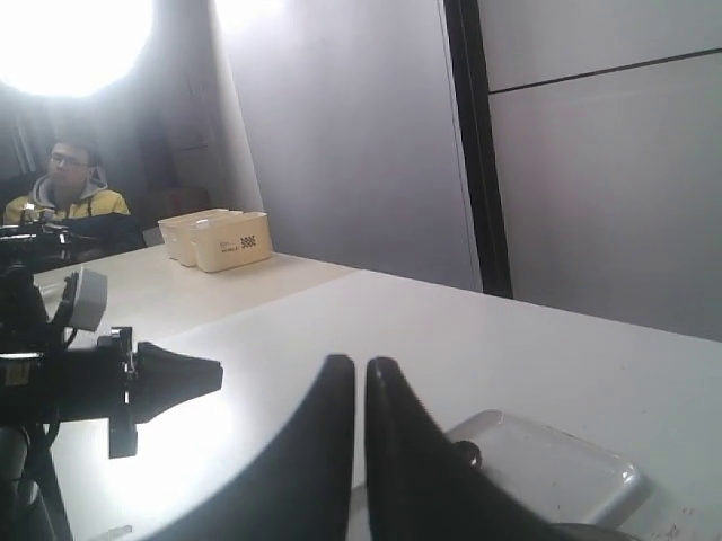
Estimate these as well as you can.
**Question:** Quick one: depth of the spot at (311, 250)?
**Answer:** 2.57 m from the camera.

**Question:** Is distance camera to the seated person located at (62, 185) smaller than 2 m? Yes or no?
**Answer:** no

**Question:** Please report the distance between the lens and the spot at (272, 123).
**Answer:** That's 2.56 m.

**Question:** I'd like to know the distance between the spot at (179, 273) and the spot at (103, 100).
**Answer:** I'd say 1.79 m.

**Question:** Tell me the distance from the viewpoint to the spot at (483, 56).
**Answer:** Somewhere near 1.53 m.

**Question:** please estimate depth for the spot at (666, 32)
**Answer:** Estimated at 1.13 m.

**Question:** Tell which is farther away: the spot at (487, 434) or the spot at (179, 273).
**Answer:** The spot at (179, 273) is the more distant one.

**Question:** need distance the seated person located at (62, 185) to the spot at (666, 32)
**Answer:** Close to 2.82 m.

